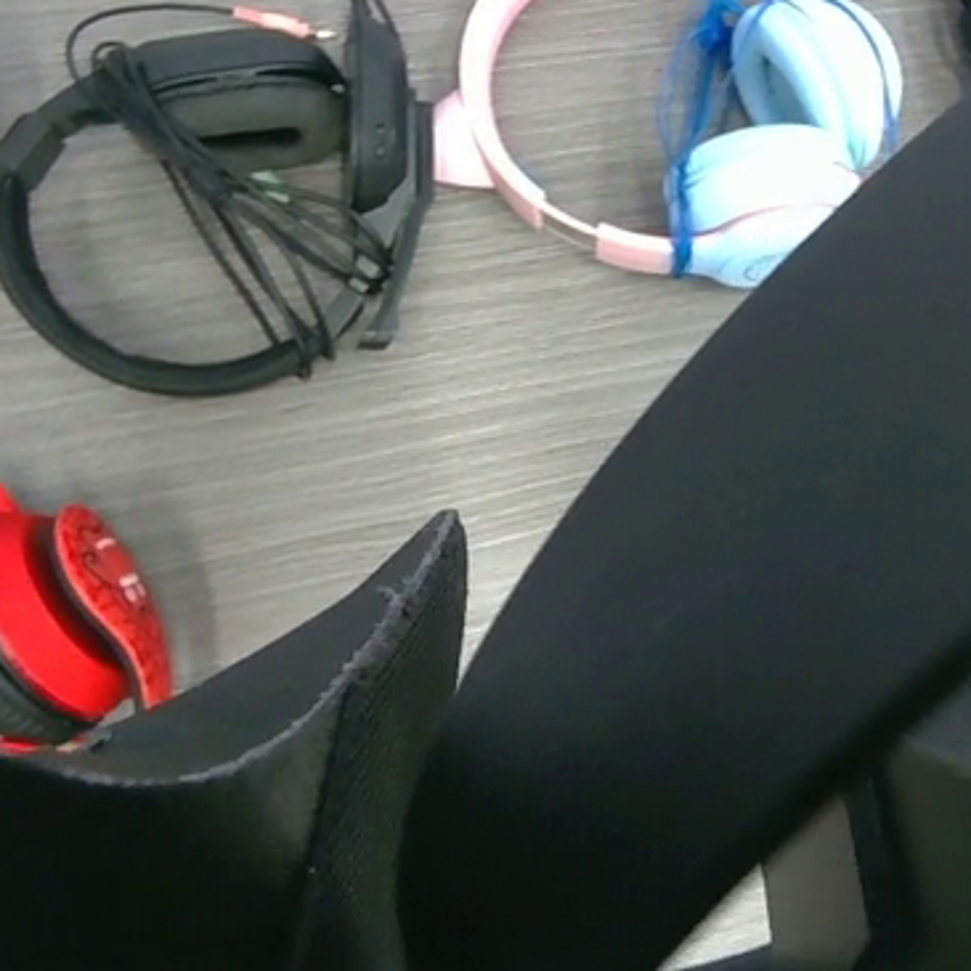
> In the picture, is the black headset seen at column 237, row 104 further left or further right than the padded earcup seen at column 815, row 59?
Left.
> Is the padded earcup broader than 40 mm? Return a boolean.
True
